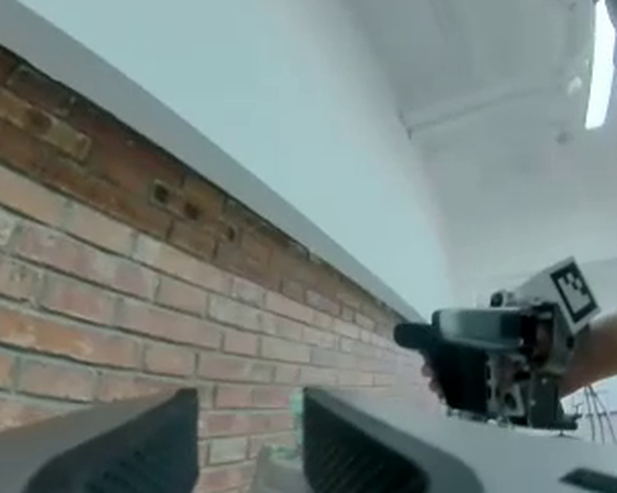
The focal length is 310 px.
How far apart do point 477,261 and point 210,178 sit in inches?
143.26

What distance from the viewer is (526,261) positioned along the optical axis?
10.994 feet

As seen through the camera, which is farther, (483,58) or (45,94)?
(483,58)

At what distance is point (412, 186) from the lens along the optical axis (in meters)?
1.957

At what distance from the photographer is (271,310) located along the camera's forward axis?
0.762 meters

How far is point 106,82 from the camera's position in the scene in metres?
0.341

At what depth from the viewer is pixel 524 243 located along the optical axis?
3.241 metres

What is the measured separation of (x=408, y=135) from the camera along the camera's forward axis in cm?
226.6

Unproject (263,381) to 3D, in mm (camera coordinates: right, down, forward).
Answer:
(-100, 326, 696)

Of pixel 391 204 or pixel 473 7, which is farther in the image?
pixel 473 7

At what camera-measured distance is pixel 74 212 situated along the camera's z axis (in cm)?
37.9

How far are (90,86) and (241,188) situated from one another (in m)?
0.330

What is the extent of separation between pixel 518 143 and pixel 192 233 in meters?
2.954

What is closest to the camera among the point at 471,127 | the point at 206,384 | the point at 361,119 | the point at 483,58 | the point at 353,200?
the point at 206,384

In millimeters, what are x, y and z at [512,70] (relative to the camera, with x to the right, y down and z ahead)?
(1655, -1359, 2083)

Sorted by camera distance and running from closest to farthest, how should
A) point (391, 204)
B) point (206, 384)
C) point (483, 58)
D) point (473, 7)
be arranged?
point (206, 384)
point (391, 204)
point (473, 7)
point (483, 58)

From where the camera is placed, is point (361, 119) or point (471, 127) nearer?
point (361, 119)

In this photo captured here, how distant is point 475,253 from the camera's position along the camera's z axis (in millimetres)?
3460

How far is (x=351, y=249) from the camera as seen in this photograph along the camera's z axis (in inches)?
34.97

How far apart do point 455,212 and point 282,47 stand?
2.974 meters

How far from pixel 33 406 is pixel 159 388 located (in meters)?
0.210

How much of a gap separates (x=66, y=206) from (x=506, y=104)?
2.550 m

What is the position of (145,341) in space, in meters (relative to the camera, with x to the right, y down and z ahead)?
(-0.268, 0.162, 0.456)
